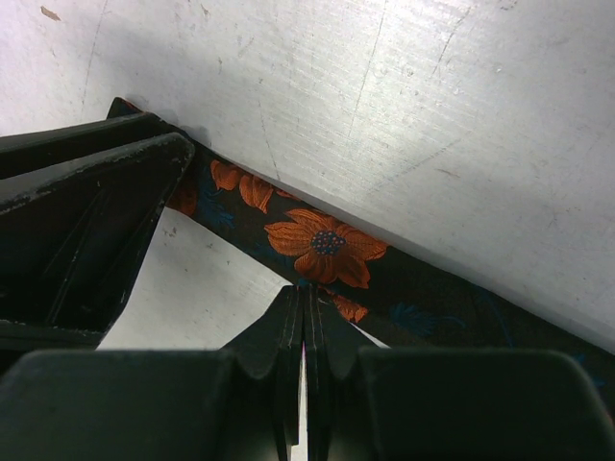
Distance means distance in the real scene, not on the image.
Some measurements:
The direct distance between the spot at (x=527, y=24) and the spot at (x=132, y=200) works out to 134 millimeters.
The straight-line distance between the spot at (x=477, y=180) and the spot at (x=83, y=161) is 125 millimeters.
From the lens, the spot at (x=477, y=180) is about 115 millimeters away.
